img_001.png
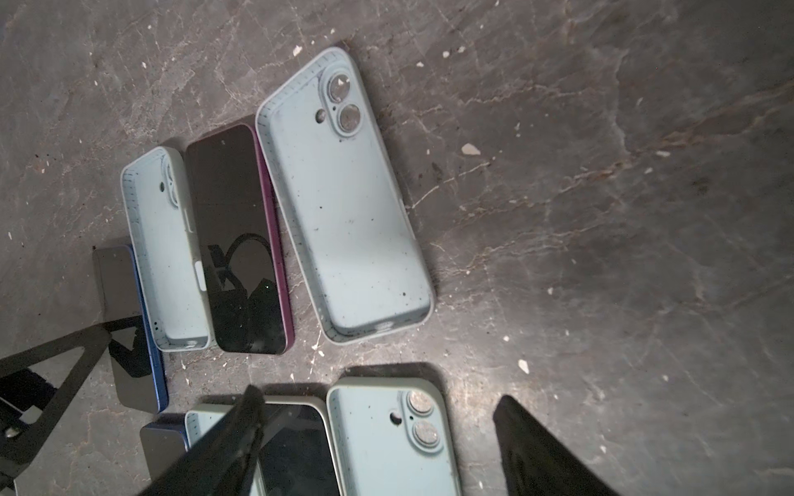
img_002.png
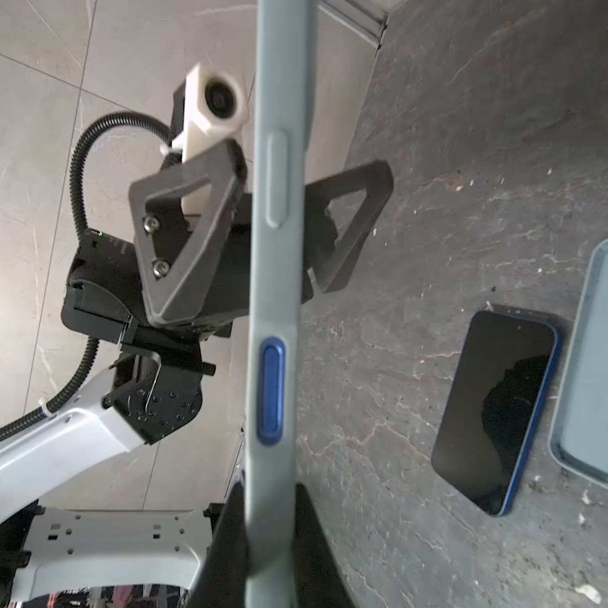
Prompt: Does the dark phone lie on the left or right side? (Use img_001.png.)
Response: left

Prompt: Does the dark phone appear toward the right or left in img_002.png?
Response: right

